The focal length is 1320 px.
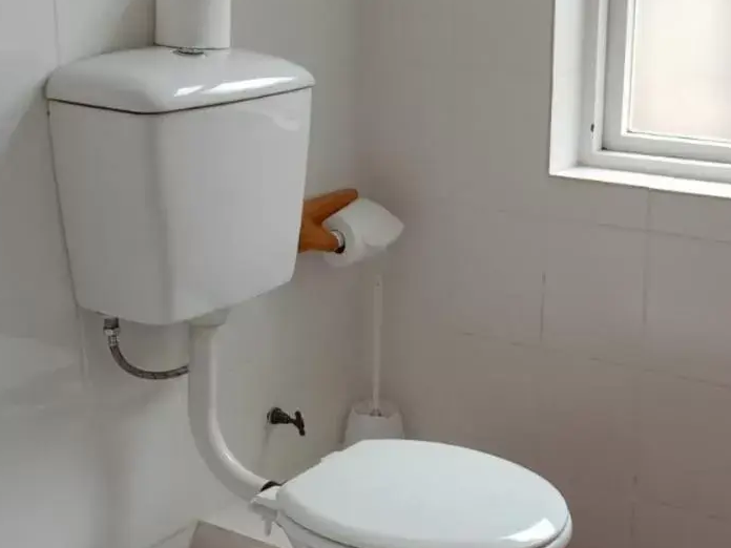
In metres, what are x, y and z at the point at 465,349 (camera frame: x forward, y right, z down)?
(2.43, 0.19, 0.14)

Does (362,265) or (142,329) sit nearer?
(142,329)

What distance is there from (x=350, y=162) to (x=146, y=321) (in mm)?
685

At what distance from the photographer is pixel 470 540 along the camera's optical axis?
1700 millimetres

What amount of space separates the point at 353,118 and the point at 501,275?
401 millimetres

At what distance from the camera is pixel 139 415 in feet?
6.88

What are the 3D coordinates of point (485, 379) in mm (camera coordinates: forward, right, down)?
(2424, 222, 195)

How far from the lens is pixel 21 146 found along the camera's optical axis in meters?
1.83

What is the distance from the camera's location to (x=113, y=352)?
1.97m

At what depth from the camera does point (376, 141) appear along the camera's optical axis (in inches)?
96.4

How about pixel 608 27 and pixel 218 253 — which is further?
pixel 608 27

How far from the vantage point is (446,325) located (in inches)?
96.5

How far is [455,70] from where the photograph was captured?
2.32m

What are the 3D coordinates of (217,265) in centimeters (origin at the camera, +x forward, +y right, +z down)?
(191, -21, -1)

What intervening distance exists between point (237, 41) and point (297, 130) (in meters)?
0.24

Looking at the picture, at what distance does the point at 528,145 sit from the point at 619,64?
0.22 meters

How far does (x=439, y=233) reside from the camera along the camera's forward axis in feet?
7.94

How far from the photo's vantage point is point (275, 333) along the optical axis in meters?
2.33

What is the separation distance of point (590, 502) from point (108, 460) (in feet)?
2.83

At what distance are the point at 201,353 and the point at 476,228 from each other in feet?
1.92
